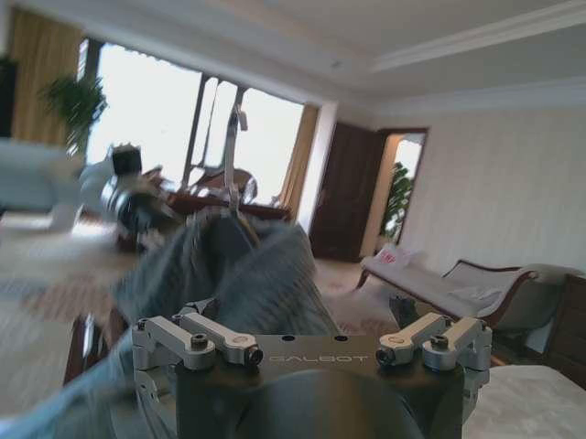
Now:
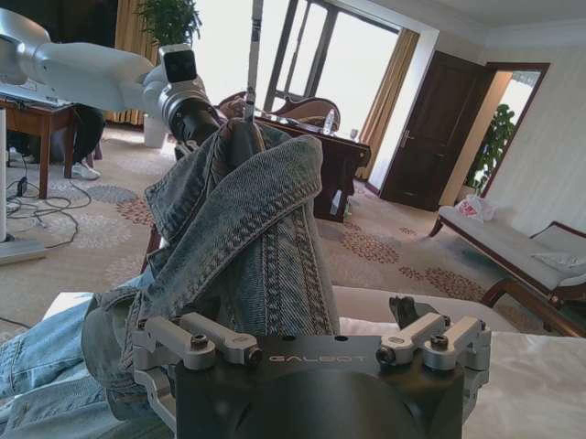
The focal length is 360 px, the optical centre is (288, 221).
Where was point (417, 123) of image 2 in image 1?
[329, 184]
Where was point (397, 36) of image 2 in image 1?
[302, 109]
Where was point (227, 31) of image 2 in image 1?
[138, 111]
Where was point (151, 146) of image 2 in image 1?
[59, 231]
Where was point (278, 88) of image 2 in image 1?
[194, 161]
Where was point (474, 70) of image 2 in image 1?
[370, 136]
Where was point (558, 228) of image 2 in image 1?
[464, 265]
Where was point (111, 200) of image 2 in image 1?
[13, 296]
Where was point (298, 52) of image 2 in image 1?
[211, 127]
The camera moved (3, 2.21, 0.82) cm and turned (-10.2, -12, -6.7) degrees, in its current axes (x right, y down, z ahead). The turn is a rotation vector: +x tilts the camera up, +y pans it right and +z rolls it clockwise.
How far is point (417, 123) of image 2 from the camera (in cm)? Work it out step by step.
Same point in image 1: (329, 184)
Lens distortion: small
Corrected for the turn = (329, 184) rotated by (10.2, 12, 6.7) degrees = (420, 124)
Parallax in x = 420 − 417 = 3 px, too small to triangulate
Estimated depth ≈ 472.5 cm
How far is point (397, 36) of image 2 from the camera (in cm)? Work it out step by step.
Same point in image 1: (302, 109)
Lens distortion: small
Corrected for the turn = (302, 109) rotated by (10.2, 12, 6.7) degrees = (402, 35)
Parallax in x = 402 − 397 = 5 px, too small to triangulate
Estimated depth ≈ 499.3 cm
